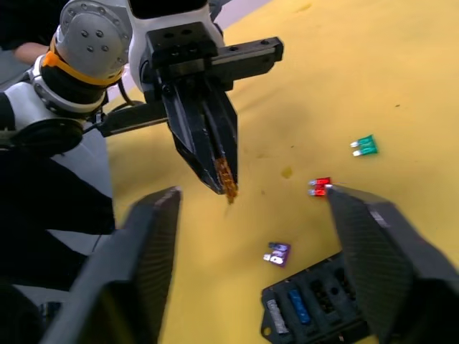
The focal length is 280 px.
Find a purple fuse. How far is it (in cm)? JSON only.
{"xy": [277, 253], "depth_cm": 22.0}
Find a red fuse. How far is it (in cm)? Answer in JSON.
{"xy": [320, 187], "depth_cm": 23.8}
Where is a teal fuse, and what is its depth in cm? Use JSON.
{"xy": [364, 145], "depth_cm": 24.5}
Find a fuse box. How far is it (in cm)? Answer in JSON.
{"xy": [315, 304], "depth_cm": 17.1}
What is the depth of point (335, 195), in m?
0.10
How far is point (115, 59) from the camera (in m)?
0.24
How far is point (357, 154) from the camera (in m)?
0.24
